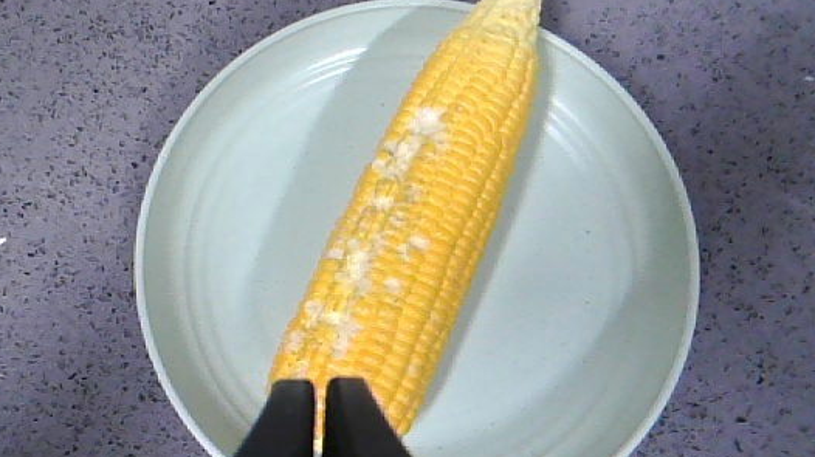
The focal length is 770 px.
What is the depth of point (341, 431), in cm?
9.8
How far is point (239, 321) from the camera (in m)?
0.275
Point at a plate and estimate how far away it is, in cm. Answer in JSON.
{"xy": [561, 367], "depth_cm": 26.1}
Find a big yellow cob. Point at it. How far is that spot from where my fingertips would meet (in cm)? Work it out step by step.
Where the fingertips would meet: pixel (322, 433), depth ≈ 12.0 cm
Big yellow cob: pixel (378, 310), depth ≈ 24.5 cm
Forward = object depth - fingertip depth = 24.5 - 12.0 = 12.5 cm
Right of the fingertips ≈ 1.8 cm
Down from the fingertips ≈ -0.8 cm
Distance = √(forward² + right² + down²) = √(12.5² + 1.8² + (-0.8)²) = 12.7 cm
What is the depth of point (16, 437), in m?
0.284
